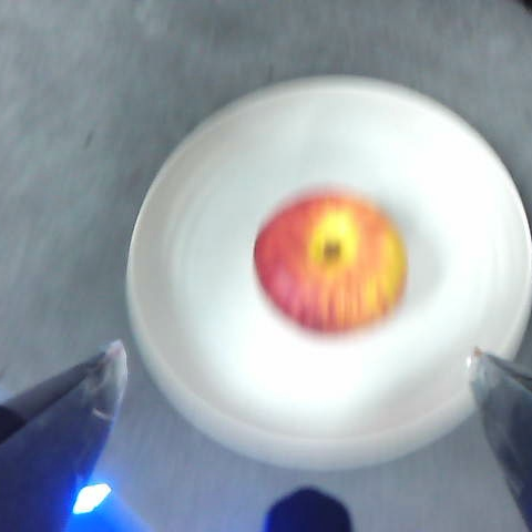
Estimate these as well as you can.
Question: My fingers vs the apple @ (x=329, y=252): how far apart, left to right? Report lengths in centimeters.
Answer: right by 1.2 centimeters

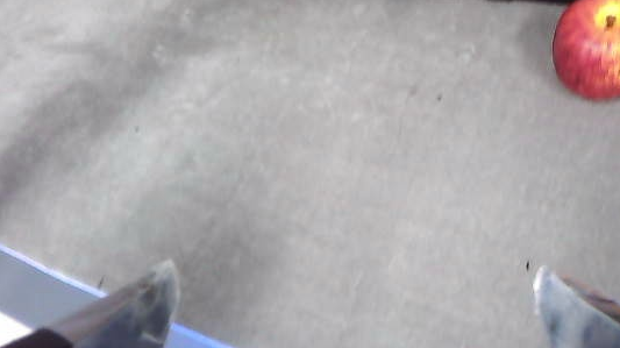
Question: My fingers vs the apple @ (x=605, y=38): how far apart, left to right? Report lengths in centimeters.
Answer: right by 16.9 centimeters

